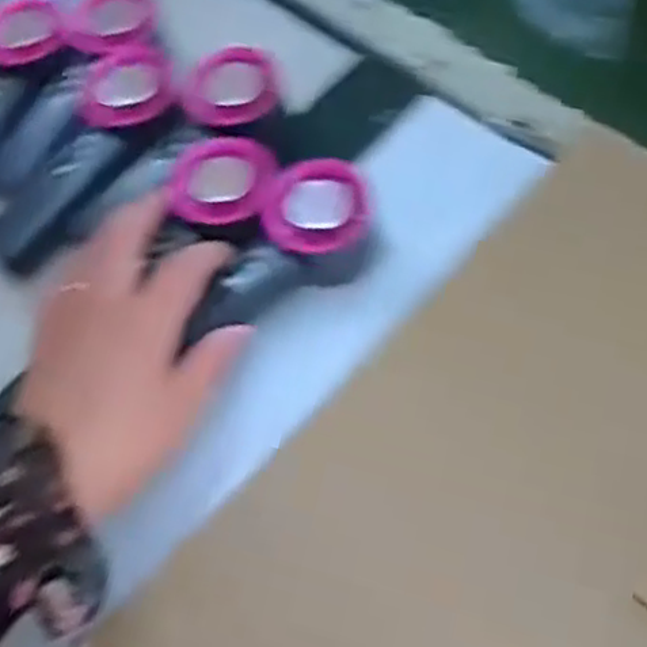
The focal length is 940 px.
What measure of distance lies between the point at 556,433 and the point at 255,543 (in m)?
0.19

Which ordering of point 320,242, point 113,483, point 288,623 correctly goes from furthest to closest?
point 288,623 > point 320,242 > point 113,483

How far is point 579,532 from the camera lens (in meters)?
0.56

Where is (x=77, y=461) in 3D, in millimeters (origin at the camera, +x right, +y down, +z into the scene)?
(-107, 58, 416)

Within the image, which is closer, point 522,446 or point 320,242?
point 320,242

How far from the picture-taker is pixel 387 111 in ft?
1.95

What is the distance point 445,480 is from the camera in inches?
22.81

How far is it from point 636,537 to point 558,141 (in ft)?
0.76

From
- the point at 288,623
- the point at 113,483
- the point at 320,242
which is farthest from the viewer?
the point at 288,623

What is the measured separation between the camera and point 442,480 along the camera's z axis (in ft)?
1.90

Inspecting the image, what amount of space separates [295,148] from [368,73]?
0.08 meters

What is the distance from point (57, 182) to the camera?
56.2 cm

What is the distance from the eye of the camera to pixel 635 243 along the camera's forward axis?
1.849ft

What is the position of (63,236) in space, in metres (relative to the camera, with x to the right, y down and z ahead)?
(-0.157, -0.053, 0.558)

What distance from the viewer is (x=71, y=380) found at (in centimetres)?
44.0

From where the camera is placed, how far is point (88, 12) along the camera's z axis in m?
0.58

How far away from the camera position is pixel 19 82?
58.6 centimetres

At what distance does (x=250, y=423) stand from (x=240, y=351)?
0.124 ft

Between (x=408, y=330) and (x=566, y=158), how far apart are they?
144 mm

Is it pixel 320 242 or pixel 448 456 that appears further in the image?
pixel 448 456

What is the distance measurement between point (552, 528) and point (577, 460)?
1.61 inches

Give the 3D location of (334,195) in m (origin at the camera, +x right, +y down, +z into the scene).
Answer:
(0.006, -0.072, 0.516)
